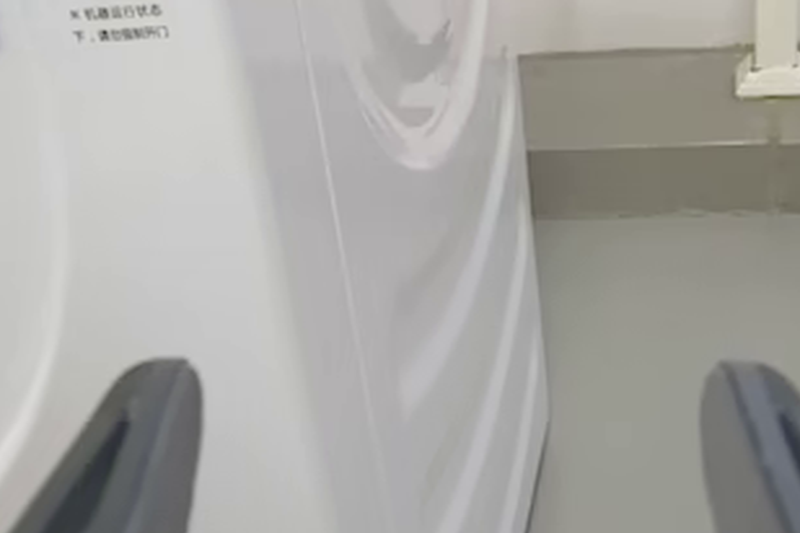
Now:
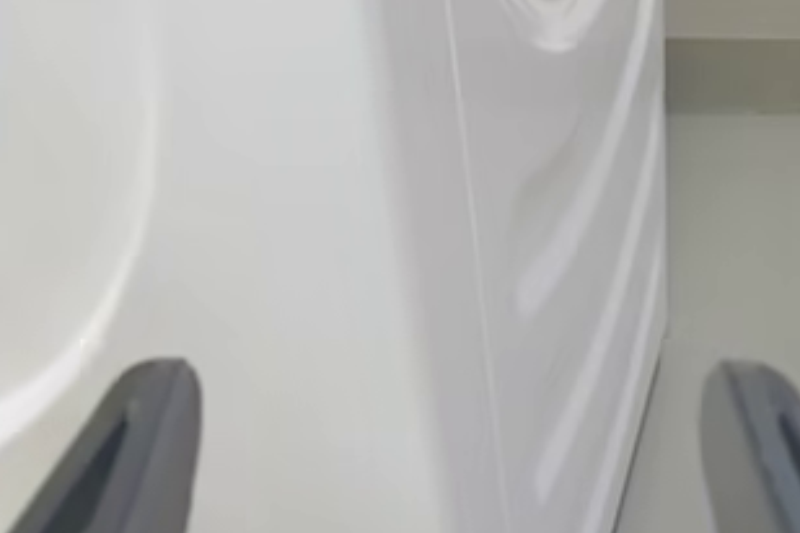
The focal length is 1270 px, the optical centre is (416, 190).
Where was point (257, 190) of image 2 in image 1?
[156, 304]
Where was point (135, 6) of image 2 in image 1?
[41, 147]
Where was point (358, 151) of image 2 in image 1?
[245, 265]
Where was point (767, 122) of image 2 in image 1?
[633, 223]
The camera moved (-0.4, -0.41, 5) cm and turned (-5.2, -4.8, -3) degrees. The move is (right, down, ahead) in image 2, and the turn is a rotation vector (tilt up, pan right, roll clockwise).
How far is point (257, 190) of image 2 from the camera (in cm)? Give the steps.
Same point in image 1: (156, 304)
Lens distortion: small
Corrected for the turn = (156, 304) rotated by (5.2, 4.8, 3) degrees = (263, 177)
Parallax in y = 177 - 190 = -13 px
Pixels from centre = 177 - 190 = -13 px
Depth = (focal length · move down - pixels from centre · move ahead) / parallax = (1270 · (-0.41) - (-13) · 5) / (-13) = (-520.7 - (-65)) / (-13) = -455.7 / (-13) = 35.1 cm
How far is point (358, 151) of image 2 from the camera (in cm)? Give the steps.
Same point in image 1: (245, 265)
Lens distortion: small
Corrected for the turn = (245, 265) rotated by (5.2, 4.8, 3) degrees = (352, 143)
Parallax in y = 143 - 151 = -8 px, too small to triangulate
Depth by eye ≈ 33.0 cm
